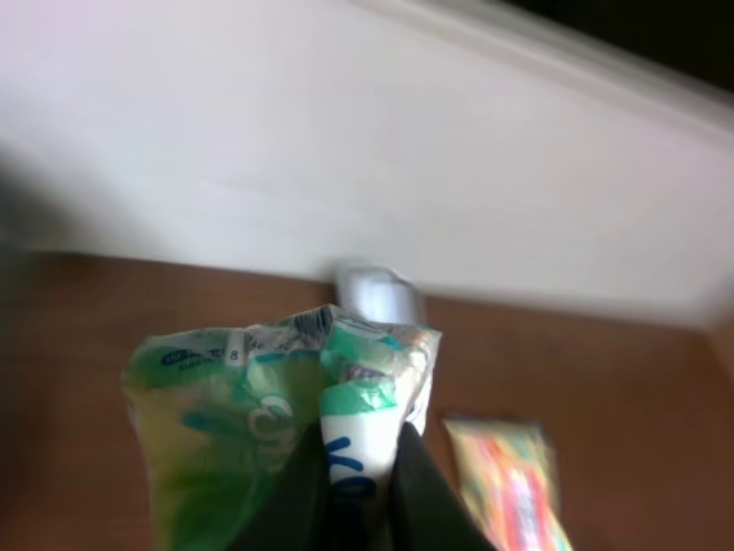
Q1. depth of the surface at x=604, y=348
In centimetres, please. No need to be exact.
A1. 85 centimetres

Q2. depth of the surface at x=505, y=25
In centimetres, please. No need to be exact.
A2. 42 centimetres

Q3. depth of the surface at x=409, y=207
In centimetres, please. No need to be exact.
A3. 58 centimetres

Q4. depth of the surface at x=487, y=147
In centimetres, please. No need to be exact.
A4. 52 centimetres

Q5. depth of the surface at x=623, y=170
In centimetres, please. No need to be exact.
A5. 60 centimetres

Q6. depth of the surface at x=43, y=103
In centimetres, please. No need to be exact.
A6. 38 centimetres

